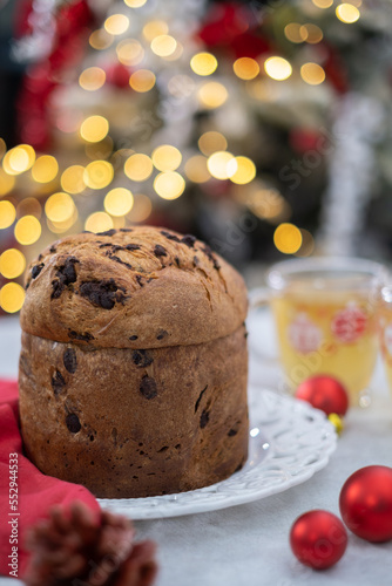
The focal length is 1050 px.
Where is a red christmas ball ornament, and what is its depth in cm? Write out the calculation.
Location: (318, 539)
Endpoints: (310, 511), (326, 567)
Apparent span = √((326 - 310)² + (567 - 511)²) = 58 px
Actual span ≈ 3.6 cm
Distance = focal length × actual span / apparent span = 1050 × 3.6 / 58 = 65.2 cm
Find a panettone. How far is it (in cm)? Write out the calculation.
Location: (134, 362)
Endpoints: (120, 231), (148, 493)
Apparent span = √((148 - 120)² + (493 - 231)²) = 263 px
Actual span ≈ 18.1 cm
Distance = focal length × actual span / apparent span = 1050 × 18.1 / 263 = 72.3 cm
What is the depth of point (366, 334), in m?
0.922
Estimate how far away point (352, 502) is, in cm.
67.1
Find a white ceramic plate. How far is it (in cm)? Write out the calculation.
Location: (265, 467)
Endpoints: (132, 518), (329, 422)
Apparent span = √((329 - 132)² + (518 - 422)²) = 219 px
Actual span ≈ 16.0 cm
Distance = focal length × actual span / apparent span = 1050 × 16.0 / 219 = 76.7 cm
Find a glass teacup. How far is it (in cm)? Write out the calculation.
Location: (326, 319)
Endpoints: (310, 258), (352, 403)
Apparent span = √((352 - 310)² + (403 - 258)²) = 151 px
Actual span ≈ 13.6 cm
Distance = focal length × actual span / apparent span = 1050 × 13.6 / 151 = 94.6 cm
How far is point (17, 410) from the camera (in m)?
0.785
